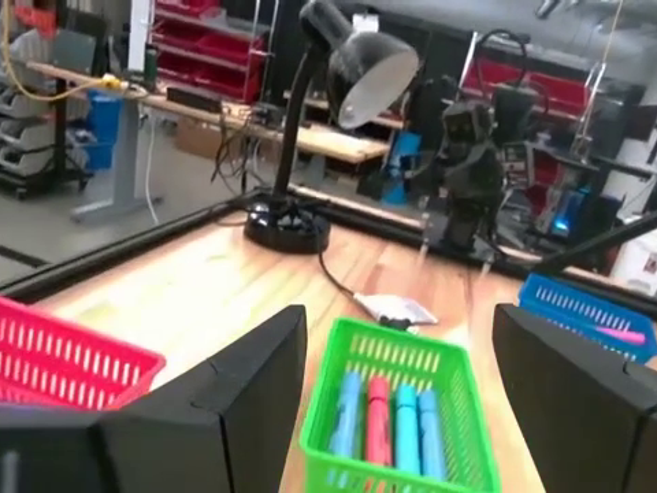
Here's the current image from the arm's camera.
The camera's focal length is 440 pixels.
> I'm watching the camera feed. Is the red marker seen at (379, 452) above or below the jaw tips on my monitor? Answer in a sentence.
In the camera image, the red marker seen at (379, 452) is below the jaw tips.
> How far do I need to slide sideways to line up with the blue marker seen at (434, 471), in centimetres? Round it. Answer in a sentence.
The lateral offset of the blue marker seen at (434, 471) from the gripper fingertips is 4 centimetres right.
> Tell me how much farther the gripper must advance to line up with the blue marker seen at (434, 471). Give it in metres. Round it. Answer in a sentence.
The fingertips would come level with the blue marker seen at (434, 471) after a forward move of 0.13 metres.
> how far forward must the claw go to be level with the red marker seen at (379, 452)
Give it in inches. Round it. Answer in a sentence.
Measured along the approach axis, the fingertips are short of the red marker seen at (379, 452) by 5 inches.
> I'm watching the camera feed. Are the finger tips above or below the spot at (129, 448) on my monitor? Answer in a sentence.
The finger tips appear above the spot at (129, 448) in the shot.
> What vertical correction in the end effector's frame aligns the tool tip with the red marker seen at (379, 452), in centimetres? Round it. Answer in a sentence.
In the tool frame, the vertical correction needed to align with the red marker seen at (379, 452) is 17 centimetres down.
